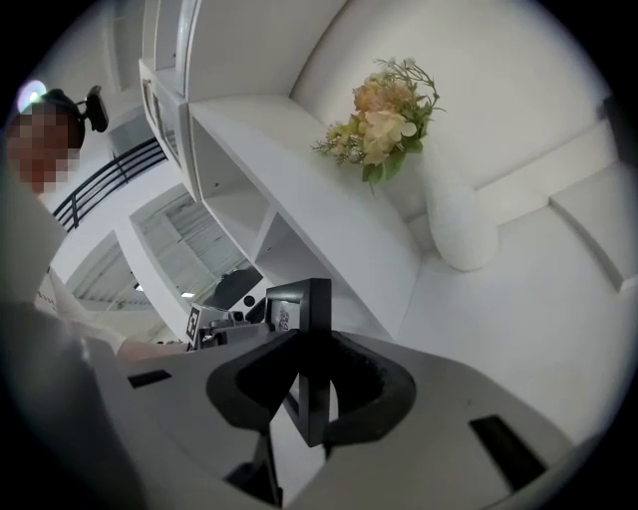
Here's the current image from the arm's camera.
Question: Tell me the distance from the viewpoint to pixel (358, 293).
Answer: 0.180 meters

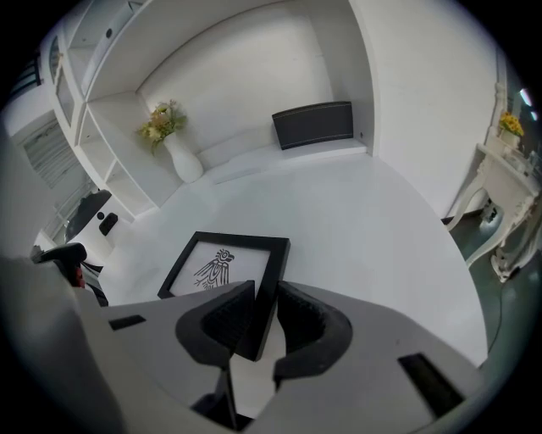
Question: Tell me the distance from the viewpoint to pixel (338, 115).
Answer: 0.244 meters

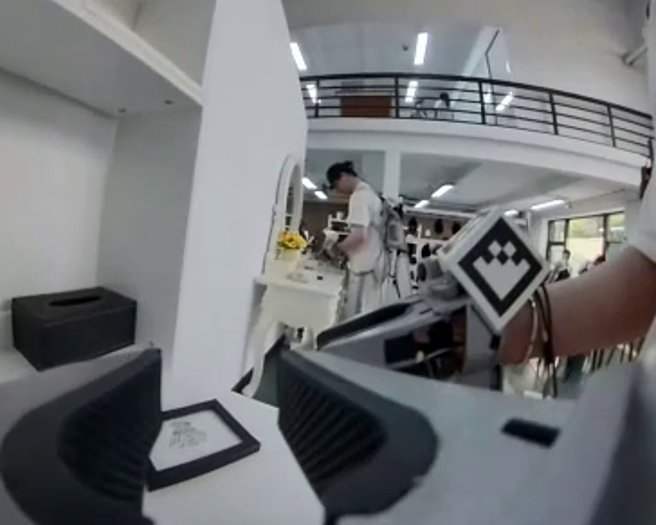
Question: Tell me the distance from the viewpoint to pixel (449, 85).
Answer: 3.897 meters

